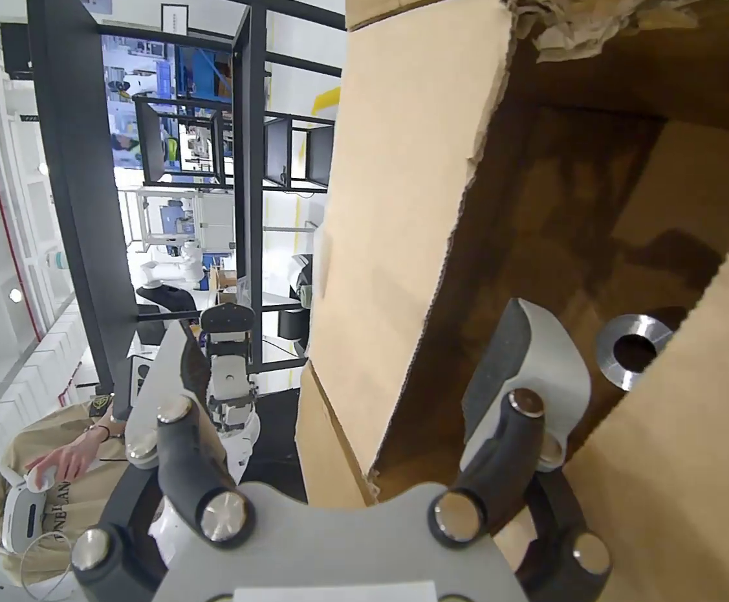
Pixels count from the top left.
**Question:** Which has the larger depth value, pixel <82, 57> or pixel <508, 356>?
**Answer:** Pixel <82, 57>

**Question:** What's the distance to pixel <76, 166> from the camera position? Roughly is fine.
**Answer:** ~0.50 meters

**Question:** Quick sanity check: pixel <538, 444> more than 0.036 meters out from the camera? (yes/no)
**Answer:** Yes

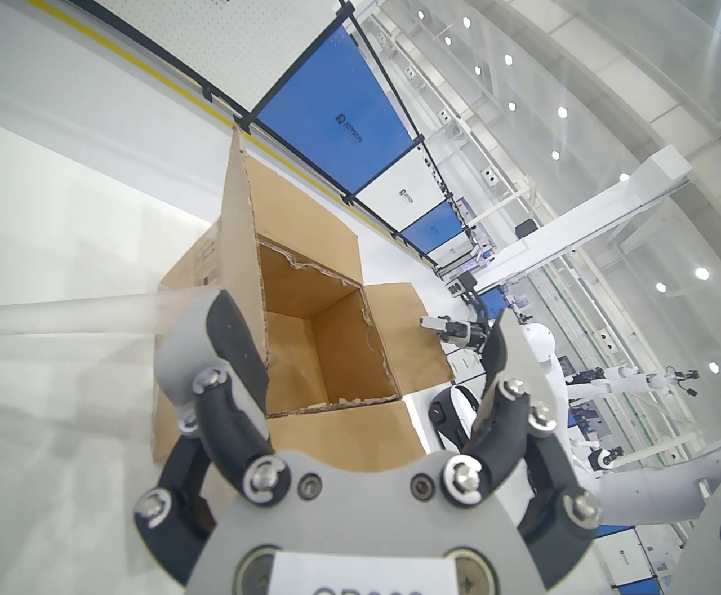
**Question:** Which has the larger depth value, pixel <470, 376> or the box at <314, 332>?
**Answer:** Pixel <470, 376>

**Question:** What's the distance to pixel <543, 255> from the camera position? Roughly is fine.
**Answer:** ~4.90 meters

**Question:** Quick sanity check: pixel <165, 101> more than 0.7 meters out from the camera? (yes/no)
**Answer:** Yes

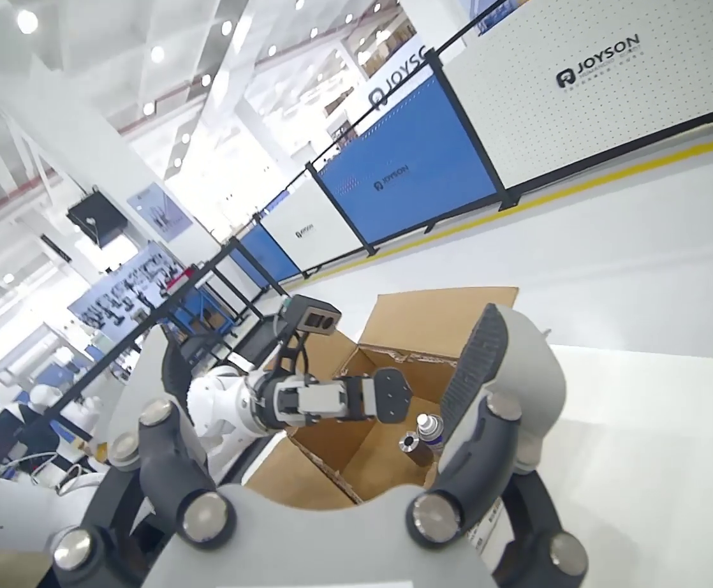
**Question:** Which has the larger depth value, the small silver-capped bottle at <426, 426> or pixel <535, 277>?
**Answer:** Pixel <535, 277>

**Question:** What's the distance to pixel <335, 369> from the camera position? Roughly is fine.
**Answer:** ~0.62 meters

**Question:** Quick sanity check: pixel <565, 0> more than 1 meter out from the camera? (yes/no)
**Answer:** Yes

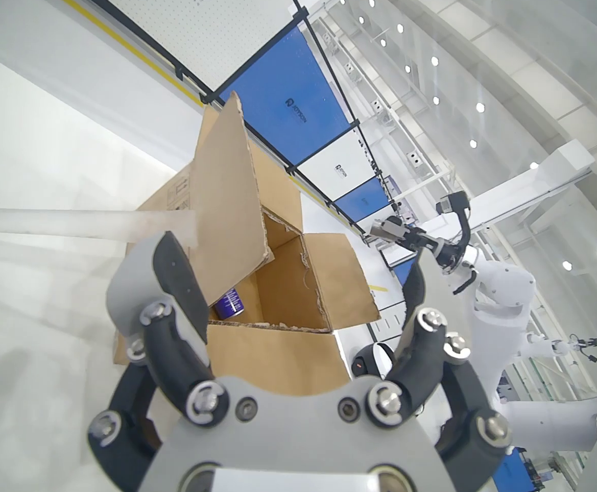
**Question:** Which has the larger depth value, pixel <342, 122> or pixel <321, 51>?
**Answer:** Pixel <342, 122>

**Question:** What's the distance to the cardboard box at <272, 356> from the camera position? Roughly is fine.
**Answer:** ~0.30 meters

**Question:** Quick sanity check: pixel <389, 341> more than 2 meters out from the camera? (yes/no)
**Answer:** Yes

